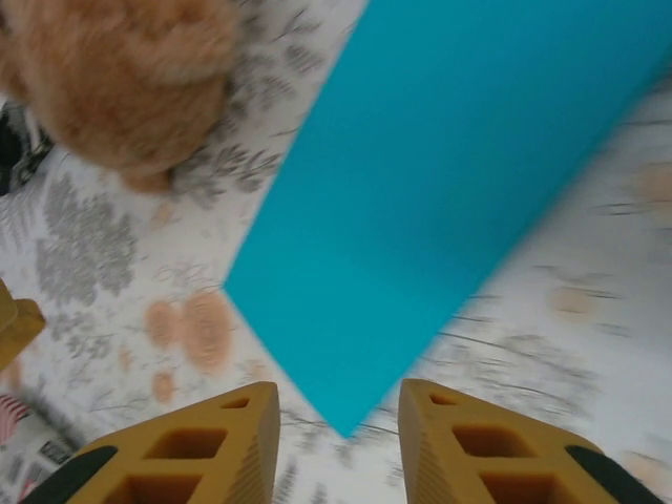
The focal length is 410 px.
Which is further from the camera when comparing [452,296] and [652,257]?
[452,296]

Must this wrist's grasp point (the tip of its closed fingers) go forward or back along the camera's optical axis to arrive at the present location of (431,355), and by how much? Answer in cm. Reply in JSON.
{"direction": "forward", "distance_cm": 6.4}

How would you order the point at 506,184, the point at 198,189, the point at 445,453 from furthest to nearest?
1. the point at 198,189
2. the point at 506,184
3. the point at 445,453

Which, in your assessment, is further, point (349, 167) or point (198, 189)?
point (198, 189)

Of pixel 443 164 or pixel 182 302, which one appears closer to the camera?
pixel 443 164

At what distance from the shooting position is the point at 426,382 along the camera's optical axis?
0.09 metres

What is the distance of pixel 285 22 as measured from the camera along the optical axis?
19.8 centimetres

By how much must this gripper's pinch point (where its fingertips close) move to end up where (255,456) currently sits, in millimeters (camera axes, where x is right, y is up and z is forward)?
(-14, -1, -23)

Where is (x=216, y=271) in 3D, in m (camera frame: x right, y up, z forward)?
(-0.065, -0.011, 0.225)

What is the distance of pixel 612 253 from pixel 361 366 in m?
0.10

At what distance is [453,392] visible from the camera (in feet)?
0.27

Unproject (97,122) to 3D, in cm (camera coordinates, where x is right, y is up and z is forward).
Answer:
(-9.9, 5.3, 16.9)

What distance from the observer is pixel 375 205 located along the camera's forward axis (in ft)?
0.54

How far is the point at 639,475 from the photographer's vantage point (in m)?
0.12

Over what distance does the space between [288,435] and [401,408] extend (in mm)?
125

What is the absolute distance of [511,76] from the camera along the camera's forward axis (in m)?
0.14

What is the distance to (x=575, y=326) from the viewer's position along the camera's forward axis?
13.1 cm

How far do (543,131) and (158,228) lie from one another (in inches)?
8.55

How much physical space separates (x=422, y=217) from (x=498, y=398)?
0.228ft

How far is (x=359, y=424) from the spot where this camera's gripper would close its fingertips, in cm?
8.9

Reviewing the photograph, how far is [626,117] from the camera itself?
12.3 cm

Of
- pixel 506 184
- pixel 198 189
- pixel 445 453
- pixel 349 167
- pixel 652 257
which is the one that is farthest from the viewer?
pixel 198 189

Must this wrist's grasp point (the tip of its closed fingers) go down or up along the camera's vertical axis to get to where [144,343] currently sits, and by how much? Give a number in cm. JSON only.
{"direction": "down", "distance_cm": 2.5}

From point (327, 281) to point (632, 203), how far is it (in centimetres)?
11.1

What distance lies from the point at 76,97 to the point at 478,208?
159 mm

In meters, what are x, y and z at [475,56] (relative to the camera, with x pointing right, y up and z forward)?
(0.049, 0.069, 0.144)

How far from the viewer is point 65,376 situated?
32.6 cm
